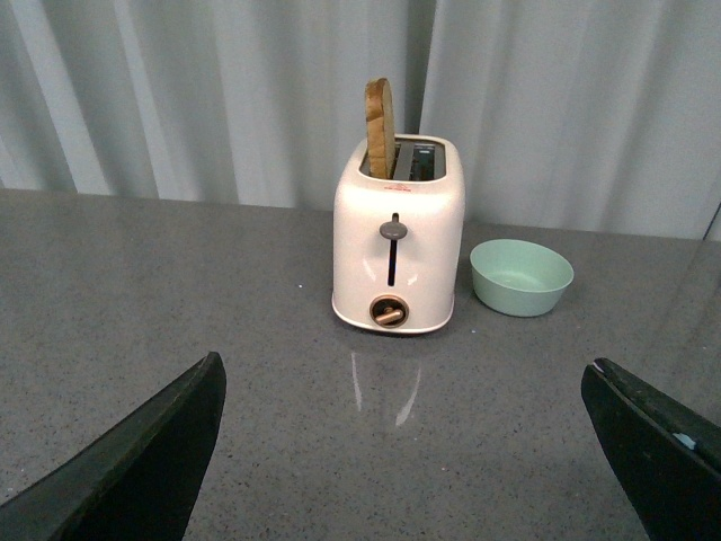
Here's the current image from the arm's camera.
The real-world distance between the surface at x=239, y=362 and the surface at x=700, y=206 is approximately 71.0 cm.
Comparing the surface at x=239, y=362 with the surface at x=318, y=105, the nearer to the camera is the surface at x=239, y=362.
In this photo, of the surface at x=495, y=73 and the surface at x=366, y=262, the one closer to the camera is the surface at x=366, y=262.
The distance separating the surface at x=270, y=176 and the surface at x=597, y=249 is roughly 52.6 cm.
